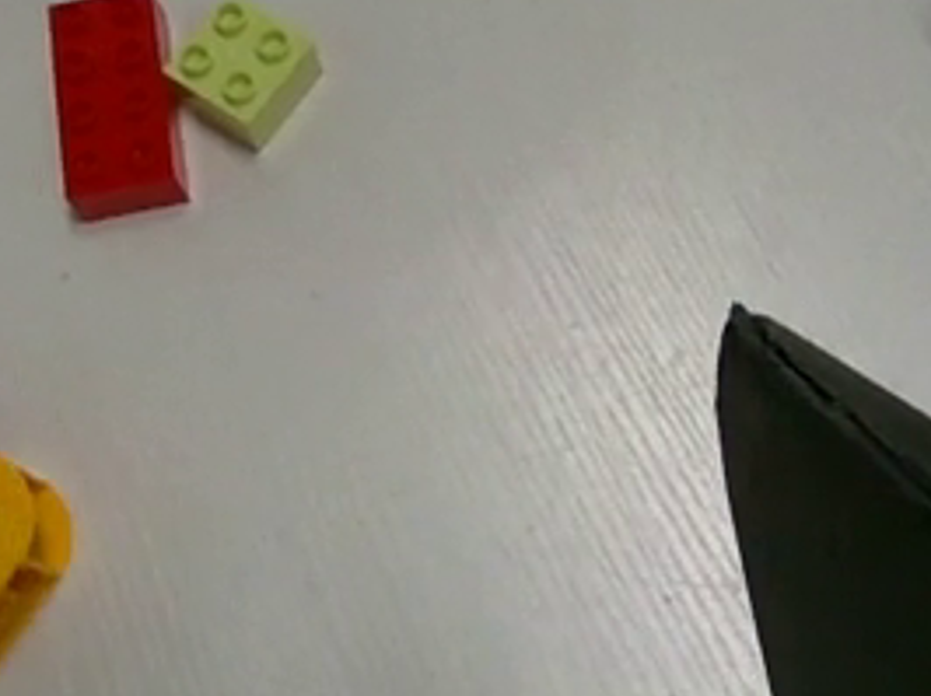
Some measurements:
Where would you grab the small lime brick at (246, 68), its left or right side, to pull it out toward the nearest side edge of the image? Left
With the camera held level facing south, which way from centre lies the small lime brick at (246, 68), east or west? East
